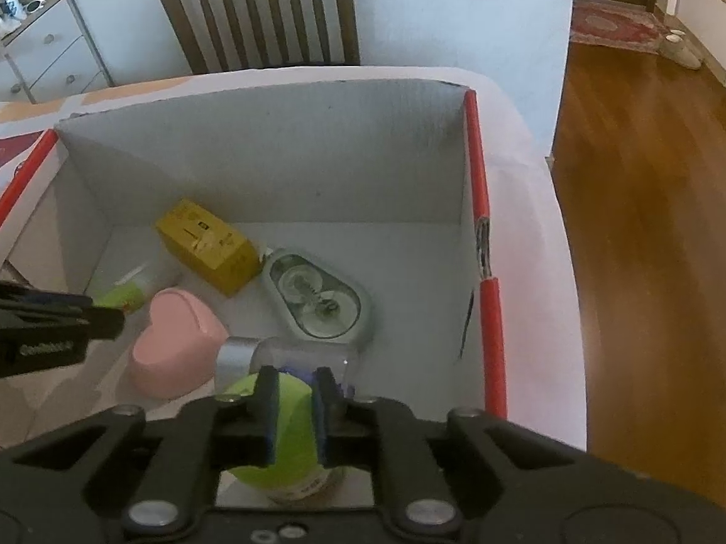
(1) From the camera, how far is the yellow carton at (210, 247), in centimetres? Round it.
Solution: ~29 cm
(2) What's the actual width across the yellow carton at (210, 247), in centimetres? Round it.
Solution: ~4 cm
